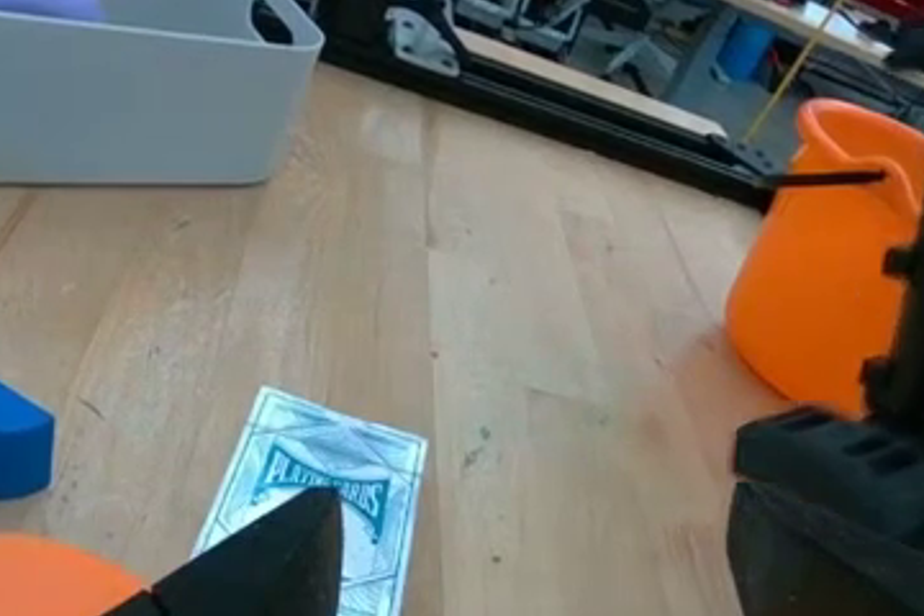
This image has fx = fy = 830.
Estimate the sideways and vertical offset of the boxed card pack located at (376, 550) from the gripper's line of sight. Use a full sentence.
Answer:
The move is 3.6 centimeters to the left and 9.3 centimeters down.
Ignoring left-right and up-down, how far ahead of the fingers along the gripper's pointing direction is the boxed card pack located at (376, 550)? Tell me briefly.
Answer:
13.6 centimeters from the fingertips.
